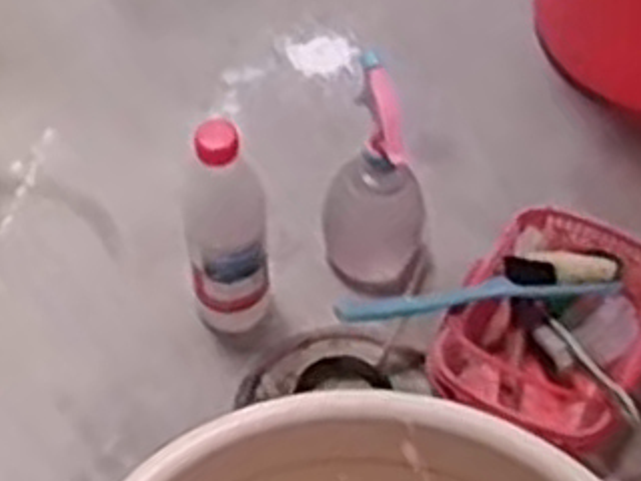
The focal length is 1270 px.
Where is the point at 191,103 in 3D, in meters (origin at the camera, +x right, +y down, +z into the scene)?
(-0.123, -0.130, 1.201)

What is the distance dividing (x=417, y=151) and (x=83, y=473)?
42.6 cm

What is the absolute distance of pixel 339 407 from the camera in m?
0.686

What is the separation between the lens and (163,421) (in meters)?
1.010

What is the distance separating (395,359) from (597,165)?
0.303 m

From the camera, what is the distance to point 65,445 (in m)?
0.994

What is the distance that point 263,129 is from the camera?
121.3 cm

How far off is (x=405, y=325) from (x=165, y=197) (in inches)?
9.68

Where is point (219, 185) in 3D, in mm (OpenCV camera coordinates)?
(-75, -40, 928)

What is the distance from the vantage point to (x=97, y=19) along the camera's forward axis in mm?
1247

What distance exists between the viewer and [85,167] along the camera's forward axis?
1.150 meters

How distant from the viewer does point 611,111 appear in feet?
4.027

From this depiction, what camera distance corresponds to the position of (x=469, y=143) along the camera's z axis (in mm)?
1163

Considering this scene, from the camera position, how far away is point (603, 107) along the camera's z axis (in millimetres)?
1230

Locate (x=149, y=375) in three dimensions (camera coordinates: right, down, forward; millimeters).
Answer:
(-141, 112, 1035)

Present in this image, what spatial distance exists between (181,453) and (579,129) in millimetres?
685

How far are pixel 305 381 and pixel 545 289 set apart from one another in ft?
0.651
